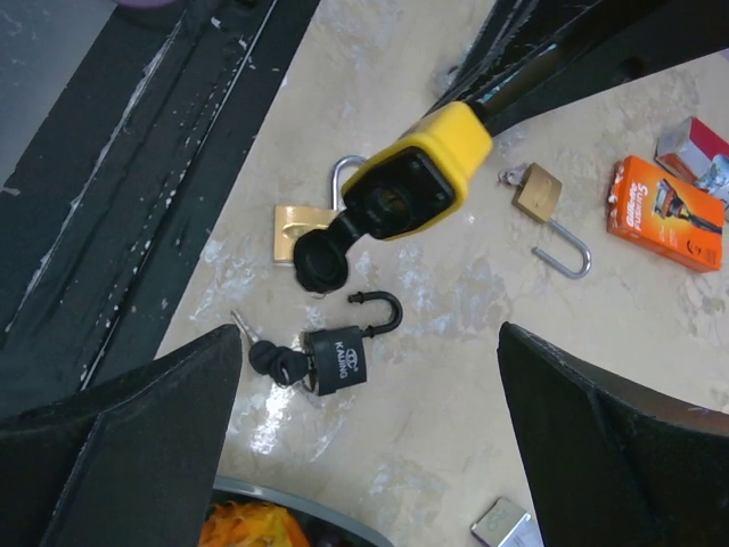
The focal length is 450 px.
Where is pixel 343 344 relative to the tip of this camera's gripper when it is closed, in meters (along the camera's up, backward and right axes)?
(-0.039, -0.246, -0.025)

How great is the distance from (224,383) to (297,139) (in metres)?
0.348

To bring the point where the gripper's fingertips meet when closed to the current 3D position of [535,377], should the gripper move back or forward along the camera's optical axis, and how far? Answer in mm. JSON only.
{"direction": "back", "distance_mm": 35}

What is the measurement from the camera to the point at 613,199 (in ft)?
1.796

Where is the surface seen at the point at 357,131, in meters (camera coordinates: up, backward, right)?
(0.152, -0.457, -0.017)

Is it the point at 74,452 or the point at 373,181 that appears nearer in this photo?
the point at 74,452

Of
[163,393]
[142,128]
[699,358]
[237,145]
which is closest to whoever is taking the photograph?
[163,393]

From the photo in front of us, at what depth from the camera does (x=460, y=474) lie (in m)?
0.445

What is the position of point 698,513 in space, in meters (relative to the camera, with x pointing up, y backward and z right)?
(-0.032, -0.061, 0.044)

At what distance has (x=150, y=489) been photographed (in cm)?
8.8

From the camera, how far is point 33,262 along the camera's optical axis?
0.340 metres

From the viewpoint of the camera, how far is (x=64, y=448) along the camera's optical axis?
64 millimetres

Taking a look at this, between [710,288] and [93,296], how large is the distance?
0.731m

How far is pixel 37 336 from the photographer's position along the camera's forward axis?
0.337m

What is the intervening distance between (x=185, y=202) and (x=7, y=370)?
18.4cm

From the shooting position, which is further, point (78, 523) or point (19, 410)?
point (19, 410)

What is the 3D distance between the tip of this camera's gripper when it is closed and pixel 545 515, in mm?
72

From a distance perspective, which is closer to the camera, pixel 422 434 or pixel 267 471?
pixel 267 471

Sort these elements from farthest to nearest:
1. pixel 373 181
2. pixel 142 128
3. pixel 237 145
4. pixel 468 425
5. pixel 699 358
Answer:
pixel 699 358
pixel 468 425
pixel 237 145
pixel 142 128
pixel 373 181

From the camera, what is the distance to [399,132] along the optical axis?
474mm

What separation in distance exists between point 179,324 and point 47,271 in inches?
4.15

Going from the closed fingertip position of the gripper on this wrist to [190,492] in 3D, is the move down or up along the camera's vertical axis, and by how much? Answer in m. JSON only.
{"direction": "down", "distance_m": 0.033}

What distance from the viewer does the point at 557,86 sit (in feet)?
0.527

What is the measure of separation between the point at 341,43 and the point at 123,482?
479mm

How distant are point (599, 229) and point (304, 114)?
0.380 meters

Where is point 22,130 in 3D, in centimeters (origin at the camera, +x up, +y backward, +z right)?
(11.8, -35.0, -27.8)

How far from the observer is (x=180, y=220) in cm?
39.1
